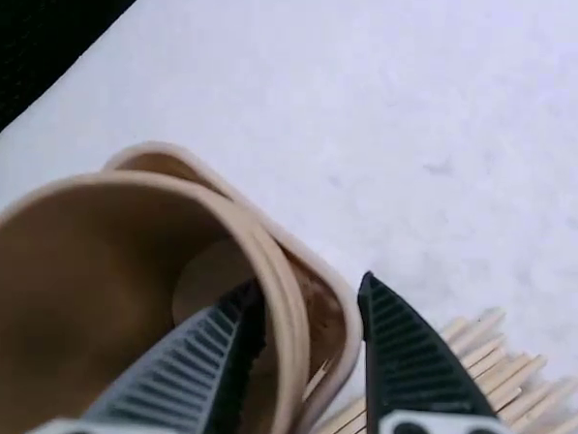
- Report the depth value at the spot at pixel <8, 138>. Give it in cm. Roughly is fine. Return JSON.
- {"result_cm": 31}
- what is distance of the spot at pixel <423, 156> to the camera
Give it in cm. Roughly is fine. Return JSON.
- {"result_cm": 25}
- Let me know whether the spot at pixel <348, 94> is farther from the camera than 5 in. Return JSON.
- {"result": true}
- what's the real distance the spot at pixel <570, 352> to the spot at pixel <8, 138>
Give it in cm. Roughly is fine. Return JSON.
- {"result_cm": 37}
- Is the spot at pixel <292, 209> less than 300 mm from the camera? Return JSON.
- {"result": true}
